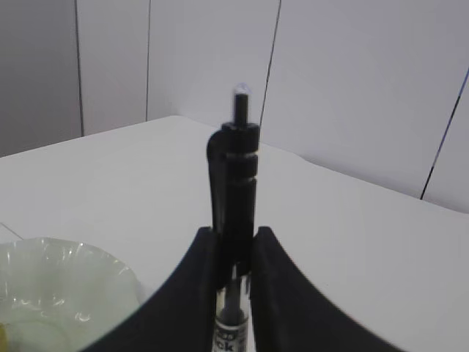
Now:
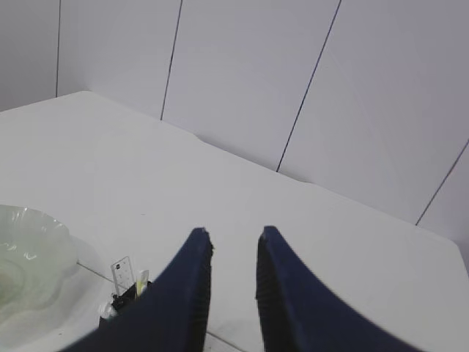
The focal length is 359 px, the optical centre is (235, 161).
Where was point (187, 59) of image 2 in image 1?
[290, 61]
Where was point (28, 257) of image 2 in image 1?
[80, 319]
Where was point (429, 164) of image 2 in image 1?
out of view
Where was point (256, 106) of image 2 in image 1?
[387, 110]
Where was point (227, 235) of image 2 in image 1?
[372, 293]
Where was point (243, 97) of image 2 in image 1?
[367, 99]
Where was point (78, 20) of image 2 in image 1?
[166, 37]
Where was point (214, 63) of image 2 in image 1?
[324, 60]
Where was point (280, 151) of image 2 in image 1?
[425, 170]
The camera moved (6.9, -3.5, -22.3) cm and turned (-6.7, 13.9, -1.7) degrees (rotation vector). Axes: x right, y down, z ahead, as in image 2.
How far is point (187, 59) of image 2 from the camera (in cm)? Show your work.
In image 1: (290, 61)
Lens distortion: small
Corrected for the turn = (290, 61) rotated by (6.7, -13.9, 1.7) degrees = (206, 15)
Disparity in y = 15 - 59 = -44 px
Pixels from centre = 15 - 161 = -146 px
Depth = (focal length * move down - pixels from centre * move ahead) / disparity = (359 * (-3.5) - (-146) * (-22.3)) / (-44) = (-1256.5 - 3255.8) / (-44) = -4512.3 / (-44) = 102.6 cm
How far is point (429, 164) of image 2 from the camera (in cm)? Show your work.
In image 1: out of view, so can't triangulate
Depth ≈ 88.7 cm
